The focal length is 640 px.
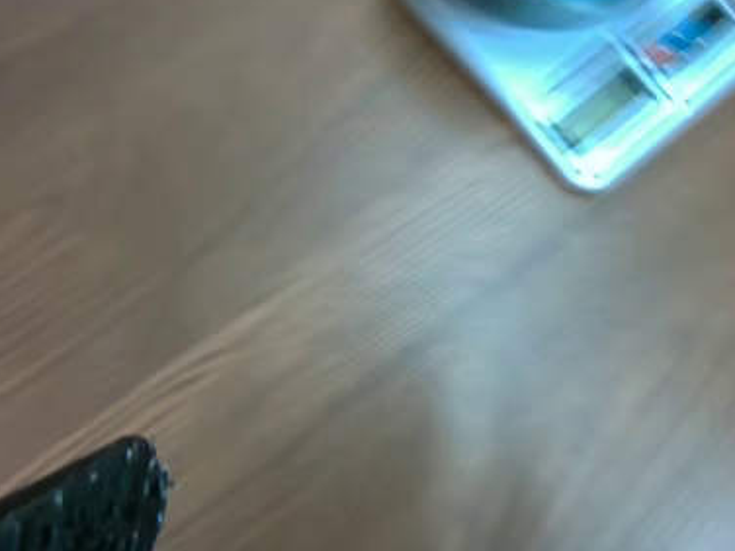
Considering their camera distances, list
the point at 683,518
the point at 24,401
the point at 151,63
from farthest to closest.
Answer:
the point at 151,63 → the point at 24,401 → the point at 683,518

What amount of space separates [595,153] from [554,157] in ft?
0.08

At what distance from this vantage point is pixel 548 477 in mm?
333

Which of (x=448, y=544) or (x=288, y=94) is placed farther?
(x=288, y=94)

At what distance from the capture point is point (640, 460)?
0.33 m

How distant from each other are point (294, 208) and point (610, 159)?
0.600 feet

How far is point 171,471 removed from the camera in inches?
14.18

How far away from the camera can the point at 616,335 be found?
34.0cm

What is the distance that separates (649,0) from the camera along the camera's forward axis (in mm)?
346

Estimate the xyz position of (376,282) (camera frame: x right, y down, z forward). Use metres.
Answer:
(0.006, 0.004, 0.362)

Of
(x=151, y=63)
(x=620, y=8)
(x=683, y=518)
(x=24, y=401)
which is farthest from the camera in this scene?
(x=151, y=63)

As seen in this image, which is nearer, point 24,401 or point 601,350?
point 601,350

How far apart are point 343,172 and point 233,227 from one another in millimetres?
69

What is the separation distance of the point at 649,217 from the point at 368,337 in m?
0.18

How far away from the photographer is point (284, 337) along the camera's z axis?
364 mm

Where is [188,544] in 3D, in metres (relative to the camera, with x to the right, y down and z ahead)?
(-0.090, 0.139, 0.353)

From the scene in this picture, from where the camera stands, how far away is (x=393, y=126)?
0.38m

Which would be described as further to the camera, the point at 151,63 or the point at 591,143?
the point at 151,63

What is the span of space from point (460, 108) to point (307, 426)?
20.2 cm

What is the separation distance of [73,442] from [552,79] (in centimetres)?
33.0

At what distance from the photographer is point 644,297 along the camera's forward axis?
1.121ft

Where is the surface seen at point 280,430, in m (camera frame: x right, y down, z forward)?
(-0.045, 0.083, 0.356)

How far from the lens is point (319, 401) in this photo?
356mm
